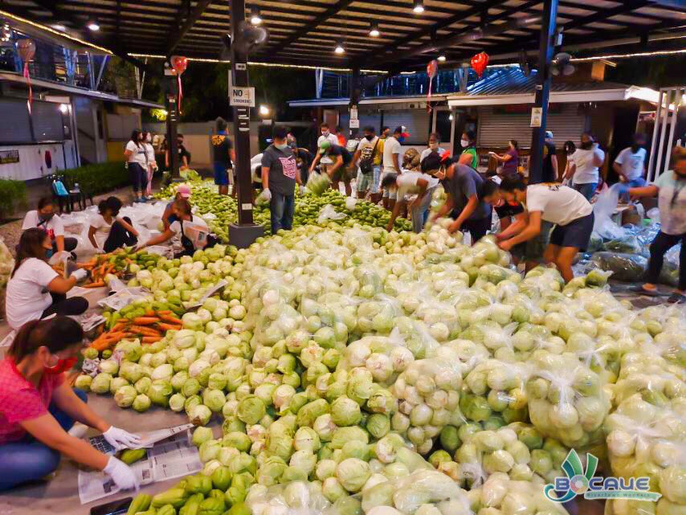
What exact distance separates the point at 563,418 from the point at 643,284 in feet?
17.8

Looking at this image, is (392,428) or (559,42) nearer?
(392,428)

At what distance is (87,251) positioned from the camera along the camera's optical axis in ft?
26.0

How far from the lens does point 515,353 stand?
10.0 ft

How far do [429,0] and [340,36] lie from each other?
271cm

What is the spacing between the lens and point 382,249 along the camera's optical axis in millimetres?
5402

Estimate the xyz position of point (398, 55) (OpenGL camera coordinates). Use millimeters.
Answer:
(1378, 5071, -12531)

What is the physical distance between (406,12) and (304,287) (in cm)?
801

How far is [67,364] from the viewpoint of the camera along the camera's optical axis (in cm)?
279

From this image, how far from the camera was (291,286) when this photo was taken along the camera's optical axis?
378 centimetres

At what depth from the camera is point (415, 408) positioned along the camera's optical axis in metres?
2.55

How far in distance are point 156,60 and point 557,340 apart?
1054 inches

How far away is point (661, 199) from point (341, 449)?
5.38m

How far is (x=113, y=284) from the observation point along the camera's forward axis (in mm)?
5434

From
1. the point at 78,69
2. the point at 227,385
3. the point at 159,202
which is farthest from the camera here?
the point at 78,69

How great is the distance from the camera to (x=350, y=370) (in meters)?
2.80

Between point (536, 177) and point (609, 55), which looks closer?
point (536, 177)

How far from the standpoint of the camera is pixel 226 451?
102 inches

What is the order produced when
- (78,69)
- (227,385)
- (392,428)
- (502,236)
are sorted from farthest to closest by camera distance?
(78,69), (502,236), (227,385), (392,428)

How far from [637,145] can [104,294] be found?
28.7 ft

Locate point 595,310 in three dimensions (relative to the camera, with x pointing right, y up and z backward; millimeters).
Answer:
(1794, -377, -3553)

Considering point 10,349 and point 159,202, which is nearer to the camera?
point 10,349

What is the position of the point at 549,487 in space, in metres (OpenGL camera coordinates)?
(0.92, -1.03, -2.23)
